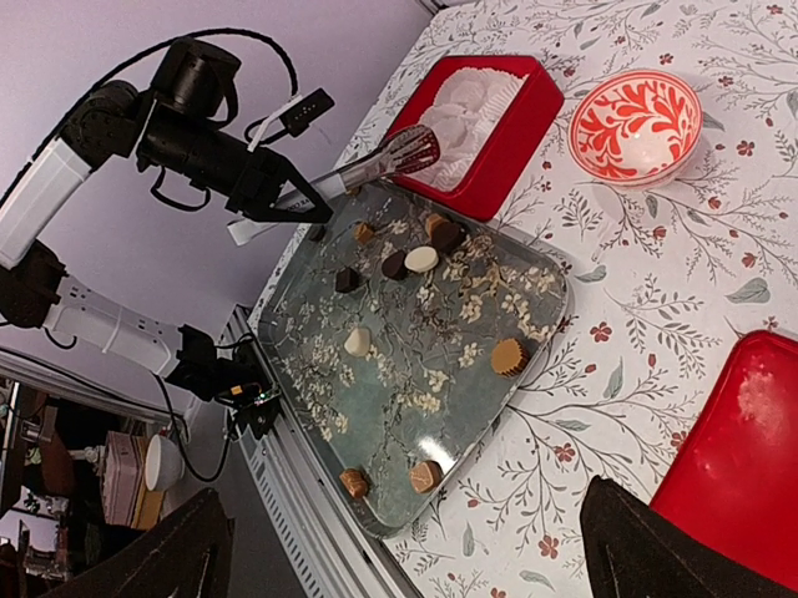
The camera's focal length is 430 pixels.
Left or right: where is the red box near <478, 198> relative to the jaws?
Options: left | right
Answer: right
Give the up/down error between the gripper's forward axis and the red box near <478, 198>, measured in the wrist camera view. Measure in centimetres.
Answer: up: 0.4 centimeters
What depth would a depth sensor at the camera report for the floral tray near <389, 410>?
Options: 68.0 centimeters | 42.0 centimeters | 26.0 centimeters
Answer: 42.0 centimeters
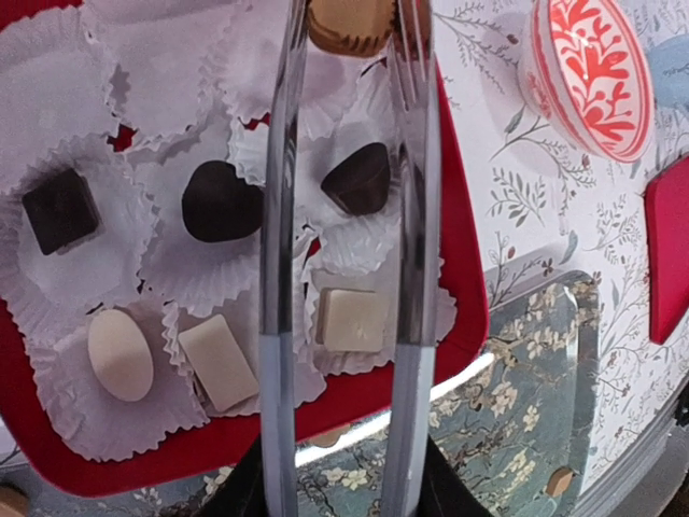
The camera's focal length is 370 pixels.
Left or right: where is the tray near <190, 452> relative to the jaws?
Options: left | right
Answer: left
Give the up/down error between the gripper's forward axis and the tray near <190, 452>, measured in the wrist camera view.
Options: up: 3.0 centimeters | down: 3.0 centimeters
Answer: down: 3.0 centimeters
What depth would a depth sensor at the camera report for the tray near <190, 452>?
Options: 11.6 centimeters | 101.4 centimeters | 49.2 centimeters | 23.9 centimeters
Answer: 11.6 centimeters
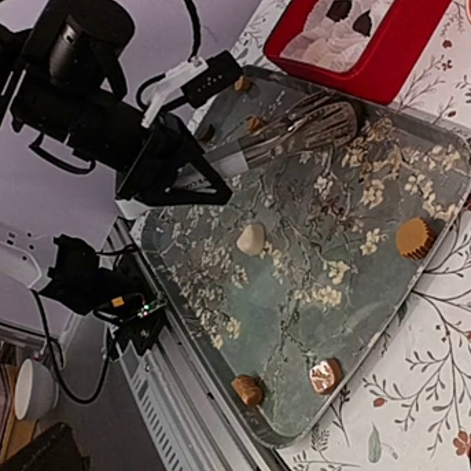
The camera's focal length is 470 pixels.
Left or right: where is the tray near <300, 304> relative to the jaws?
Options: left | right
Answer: right
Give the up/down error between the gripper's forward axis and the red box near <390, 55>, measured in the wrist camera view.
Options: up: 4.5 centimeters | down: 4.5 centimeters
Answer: up: 4.5 centimeters
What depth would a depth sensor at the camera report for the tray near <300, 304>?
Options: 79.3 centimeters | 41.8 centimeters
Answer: 41.8 centimeters
